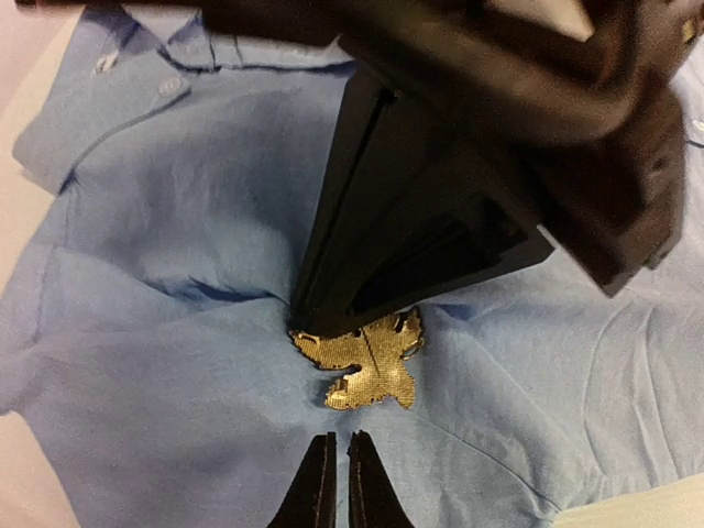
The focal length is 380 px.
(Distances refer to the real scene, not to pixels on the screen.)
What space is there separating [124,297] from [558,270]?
179 millimetres

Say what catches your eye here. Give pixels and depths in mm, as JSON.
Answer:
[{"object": "brooch", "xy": [363, 361], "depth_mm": 125}, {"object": "shirt", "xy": [165, 253], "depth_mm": 141}]

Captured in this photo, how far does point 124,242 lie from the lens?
146 mm

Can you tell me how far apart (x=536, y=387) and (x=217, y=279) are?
12.9cm

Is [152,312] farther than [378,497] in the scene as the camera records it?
Yes

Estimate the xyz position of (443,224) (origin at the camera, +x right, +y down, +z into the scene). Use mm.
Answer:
(29, -9, 105)

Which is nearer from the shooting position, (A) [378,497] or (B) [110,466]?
(A) [378,497]

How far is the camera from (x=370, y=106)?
0.084 meters

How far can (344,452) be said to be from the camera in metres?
0.118

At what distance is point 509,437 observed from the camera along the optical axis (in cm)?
12.0

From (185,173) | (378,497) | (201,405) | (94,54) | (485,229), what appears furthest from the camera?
(94,54)

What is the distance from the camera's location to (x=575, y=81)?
0.159 feet

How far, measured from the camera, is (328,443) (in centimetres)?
8.5

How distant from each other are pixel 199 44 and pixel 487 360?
218mm

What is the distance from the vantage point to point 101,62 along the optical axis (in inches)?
7.34

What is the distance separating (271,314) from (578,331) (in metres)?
0.123

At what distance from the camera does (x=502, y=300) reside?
13.7 centimetres

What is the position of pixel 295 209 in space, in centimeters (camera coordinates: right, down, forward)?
(-1.8, -1.9, 14.6)
